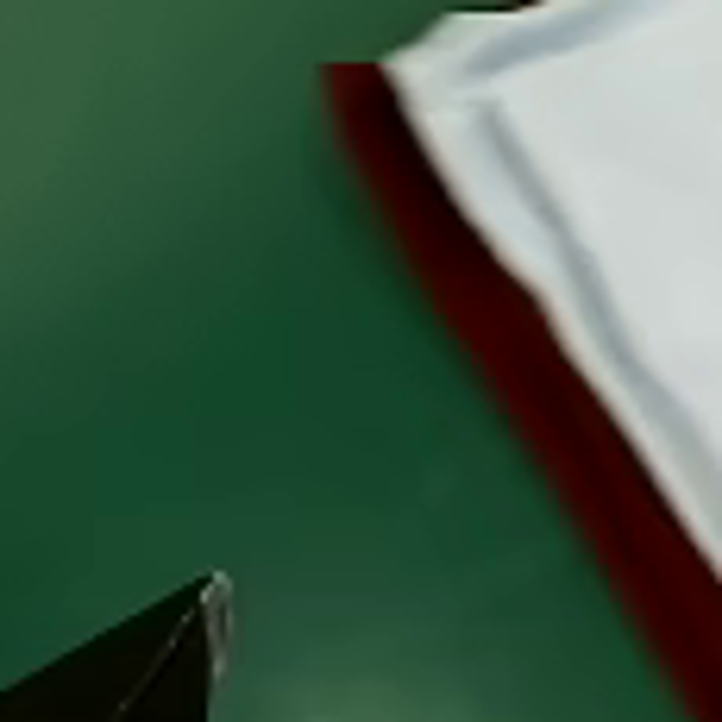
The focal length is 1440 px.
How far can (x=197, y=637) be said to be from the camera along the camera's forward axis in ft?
0.51

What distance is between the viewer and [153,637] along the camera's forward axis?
0.15m

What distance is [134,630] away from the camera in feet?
0.49

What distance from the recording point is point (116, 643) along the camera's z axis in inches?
5.73
